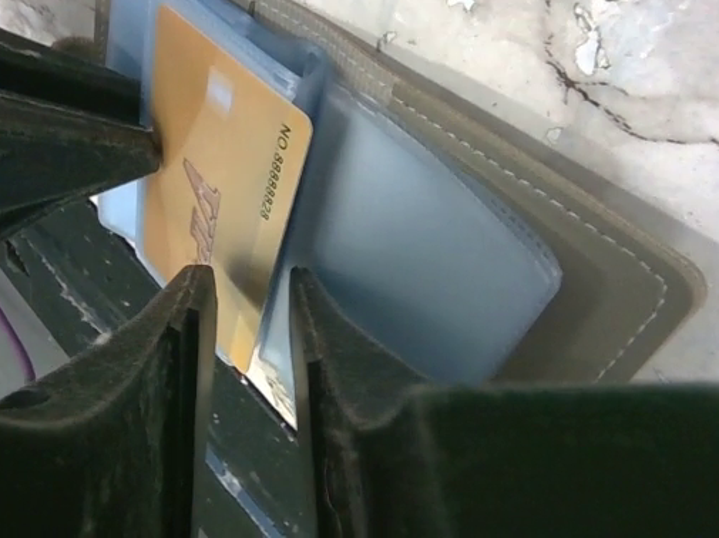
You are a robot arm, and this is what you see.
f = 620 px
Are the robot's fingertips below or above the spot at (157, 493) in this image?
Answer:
In the image, the robot's fingertips are above the spot at (157, 493).
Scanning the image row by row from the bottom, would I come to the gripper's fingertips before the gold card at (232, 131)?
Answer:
Yes.
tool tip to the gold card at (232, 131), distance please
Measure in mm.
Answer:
I'd put it at 37 mm.
